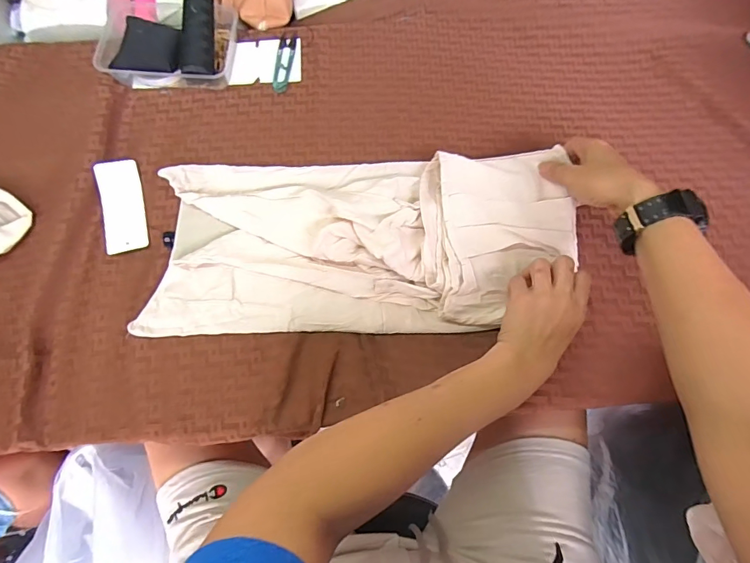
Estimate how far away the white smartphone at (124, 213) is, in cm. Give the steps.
Edges: (113, 161), (128, 252)
Real size parallel to the image plane ≈ 11.3 cm
Size in pixels = √((128 - 113)² + (252 - 161)²) = 92 px
Focal length ≈ 400 px
Distance from the camera = focal length · real size / size in pixels = 400 · 11.3 / 92 = 49.1 cm
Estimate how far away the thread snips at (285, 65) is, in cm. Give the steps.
Edges: (289, 37), (279, 93)
Real size parallel to the image plane ≈ 7.9 cm
Size in pixels = √((289 - 279)² + (93 - 37)²) = 57 px
Distance from the camera = focal length · real size / size in pixels = 400 · 7.9 / 57 = 55.4 cm
